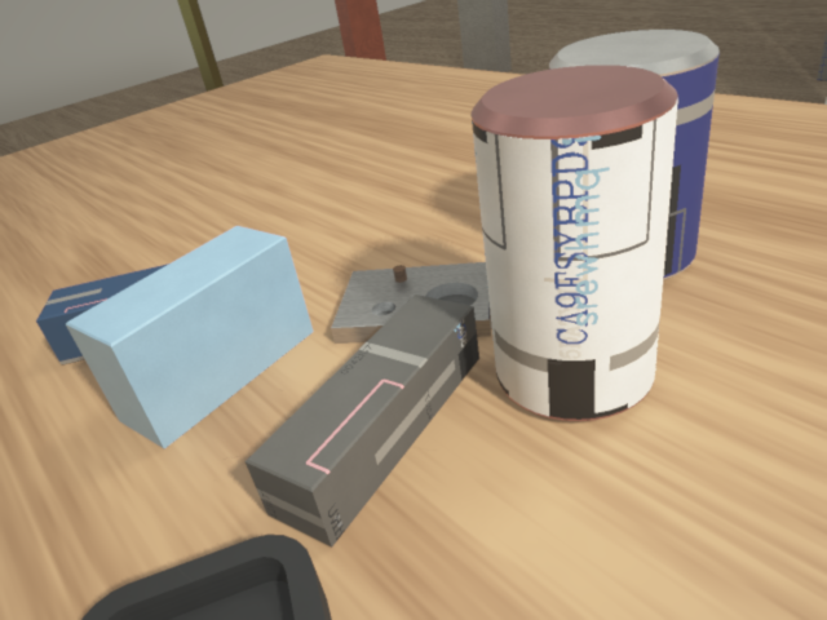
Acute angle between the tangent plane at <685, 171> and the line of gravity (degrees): 0
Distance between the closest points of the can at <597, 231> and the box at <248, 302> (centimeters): 10.3
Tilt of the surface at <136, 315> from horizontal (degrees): 0
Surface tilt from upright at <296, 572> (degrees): 90
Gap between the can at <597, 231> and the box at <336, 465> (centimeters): 1.0
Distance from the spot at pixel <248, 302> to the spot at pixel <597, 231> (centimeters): 16.4
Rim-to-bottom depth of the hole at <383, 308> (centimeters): 0.6
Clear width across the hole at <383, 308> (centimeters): 1.3
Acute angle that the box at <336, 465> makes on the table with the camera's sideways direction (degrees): 58
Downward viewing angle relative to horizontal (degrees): 33
